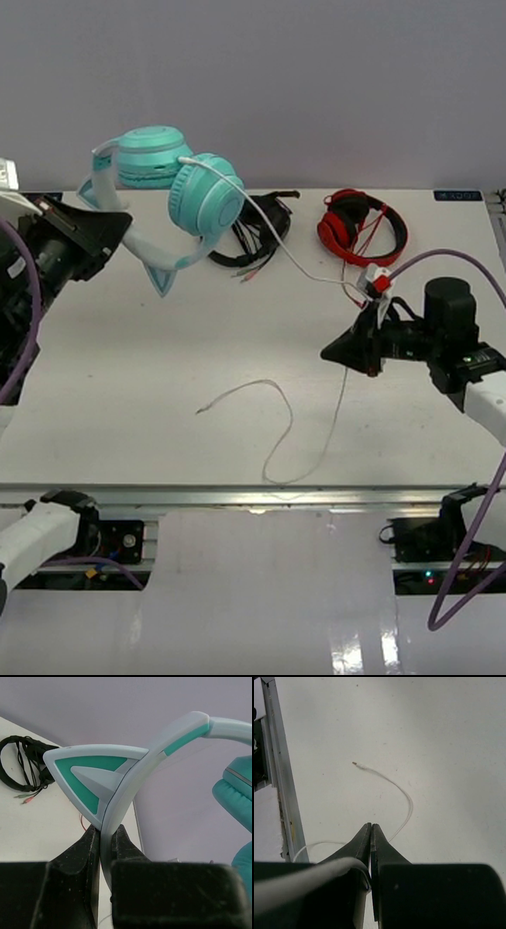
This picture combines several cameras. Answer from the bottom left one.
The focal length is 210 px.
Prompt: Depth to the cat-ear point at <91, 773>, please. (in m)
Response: 0.109 m.

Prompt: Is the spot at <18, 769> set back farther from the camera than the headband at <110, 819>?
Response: Yes.

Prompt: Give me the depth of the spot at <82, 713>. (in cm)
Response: 65.8 cm.

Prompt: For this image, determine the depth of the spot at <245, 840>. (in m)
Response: 0.771 m.

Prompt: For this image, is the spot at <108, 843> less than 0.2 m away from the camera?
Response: Yes.

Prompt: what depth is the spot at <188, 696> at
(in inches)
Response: 26.2 in.

